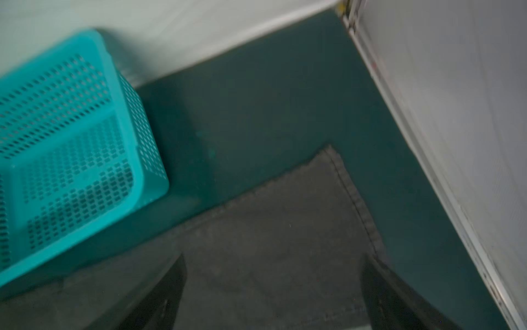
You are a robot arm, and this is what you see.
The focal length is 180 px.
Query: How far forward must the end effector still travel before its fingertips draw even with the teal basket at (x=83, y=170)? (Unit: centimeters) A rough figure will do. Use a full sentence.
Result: Ignoring sideways offset, the teal basket at (x=83, y=170) is ahead of the fingertips along the approach axis by 24 cm.
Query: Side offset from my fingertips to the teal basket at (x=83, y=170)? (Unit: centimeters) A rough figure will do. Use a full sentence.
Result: To line the gripper up with the teal basket at (x=83, y=170), it needs to move 34 cm left.
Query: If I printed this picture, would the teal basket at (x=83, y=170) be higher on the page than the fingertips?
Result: Yes.
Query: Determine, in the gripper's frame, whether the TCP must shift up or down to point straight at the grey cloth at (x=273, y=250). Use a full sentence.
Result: For pointing at the grey cloth at (x=273, y=250), the required vertical shift in the gripper's own frame is down.
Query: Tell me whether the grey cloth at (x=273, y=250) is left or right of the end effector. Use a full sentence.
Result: To center on the grey cloth at (x=273, y=250), the arm must translate right.
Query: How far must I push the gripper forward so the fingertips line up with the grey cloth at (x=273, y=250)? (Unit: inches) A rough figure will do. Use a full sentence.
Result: Along where the gripper points, the separation between its tips and the grey cloth at (x=273, y=250) is 5 in.
